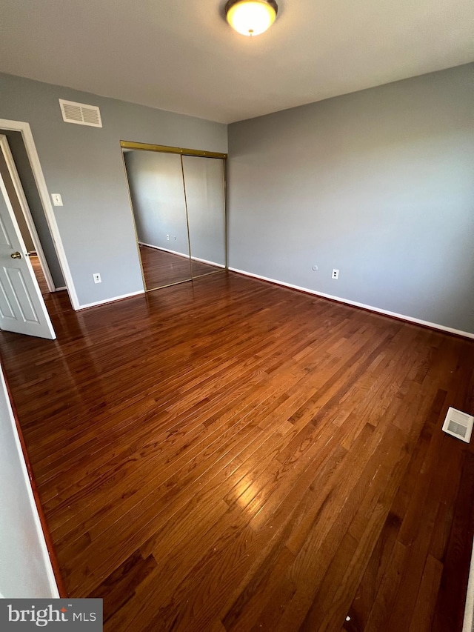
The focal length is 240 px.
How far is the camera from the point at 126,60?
2.01m

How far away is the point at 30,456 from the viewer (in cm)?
147

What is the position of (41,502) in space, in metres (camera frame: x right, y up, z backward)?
(-0.99, -0.95, -1.24)

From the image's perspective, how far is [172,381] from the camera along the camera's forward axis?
2.04 metres

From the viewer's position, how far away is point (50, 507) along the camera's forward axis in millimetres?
1228

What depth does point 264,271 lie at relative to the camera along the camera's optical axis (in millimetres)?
4281

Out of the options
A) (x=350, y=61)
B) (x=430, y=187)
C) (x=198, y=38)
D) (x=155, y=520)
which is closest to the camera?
(x=155, y=520)

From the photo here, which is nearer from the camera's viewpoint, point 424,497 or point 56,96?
point 424,497

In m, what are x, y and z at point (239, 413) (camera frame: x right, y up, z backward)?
(0.02, -0.70, -1.75)

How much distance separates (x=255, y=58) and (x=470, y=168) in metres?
2.16

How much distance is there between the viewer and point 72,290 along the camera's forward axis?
314 centimetres

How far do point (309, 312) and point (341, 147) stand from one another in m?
2.01

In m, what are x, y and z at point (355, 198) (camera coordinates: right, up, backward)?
(1.45, 1.44, -2.99)

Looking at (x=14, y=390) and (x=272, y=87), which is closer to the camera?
(x=14, y=390)

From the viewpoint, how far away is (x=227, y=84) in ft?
8.10

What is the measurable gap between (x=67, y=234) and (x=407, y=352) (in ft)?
13.1

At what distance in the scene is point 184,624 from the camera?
2.93 feet

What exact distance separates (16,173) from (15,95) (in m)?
1.43

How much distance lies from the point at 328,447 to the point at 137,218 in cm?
426

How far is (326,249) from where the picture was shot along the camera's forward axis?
11.2ft

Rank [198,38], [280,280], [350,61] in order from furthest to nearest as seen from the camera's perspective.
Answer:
[280,280], [350,61], [198,38]

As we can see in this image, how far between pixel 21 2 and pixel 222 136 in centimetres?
308

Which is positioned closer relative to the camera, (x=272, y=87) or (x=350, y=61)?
(x=350, y=61)
